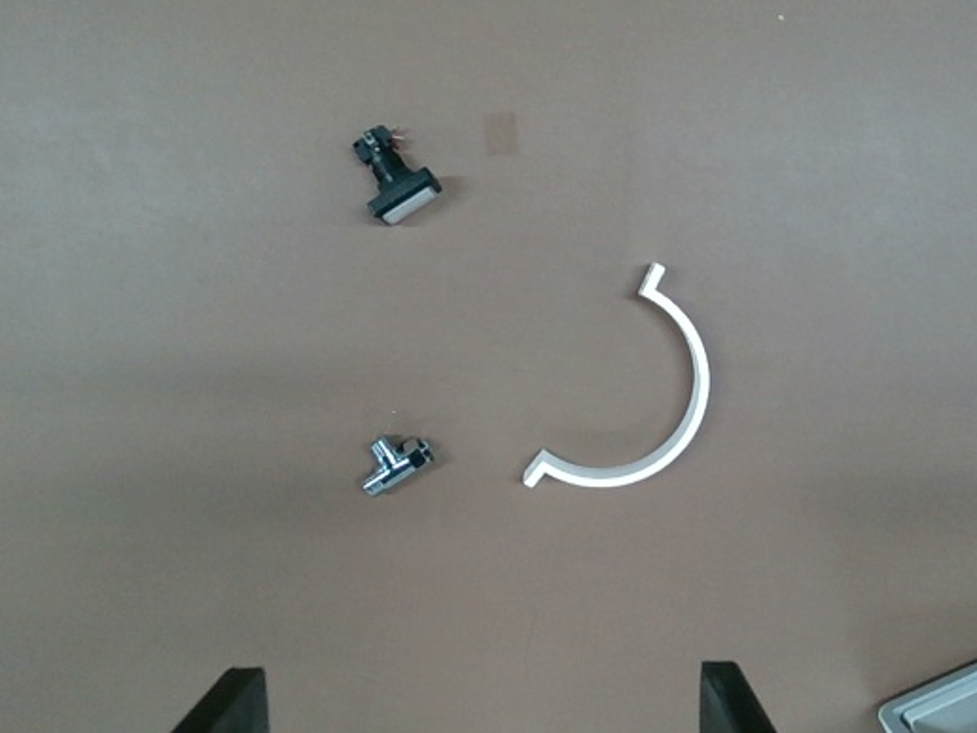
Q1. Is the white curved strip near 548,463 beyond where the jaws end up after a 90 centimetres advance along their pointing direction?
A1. No.

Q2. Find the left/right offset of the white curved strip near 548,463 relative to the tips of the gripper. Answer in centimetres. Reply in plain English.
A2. The lateral offset of the white curved strip near 548,463 from the gripper fingertips is 2.0 centimetres to the right.

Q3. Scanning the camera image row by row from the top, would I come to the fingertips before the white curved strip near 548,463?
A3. No.

